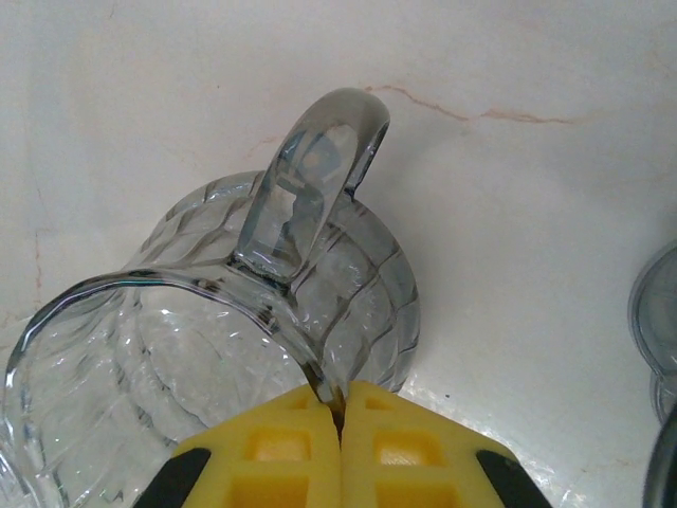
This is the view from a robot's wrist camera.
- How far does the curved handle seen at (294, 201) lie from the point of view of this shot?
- ~8.5 cm.
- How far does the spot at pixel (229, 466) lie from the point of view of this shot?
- ~5.9 cm.
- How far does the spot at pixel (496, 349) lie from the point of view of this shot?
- ~14.7 cm.
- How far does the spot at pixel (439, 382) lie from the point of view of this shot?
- ~16.1 cm.
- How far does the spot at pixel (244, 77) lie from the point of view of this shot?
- ~17.7 cm.
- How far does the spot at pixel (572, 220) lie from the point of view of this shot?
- ~12.7 cm.
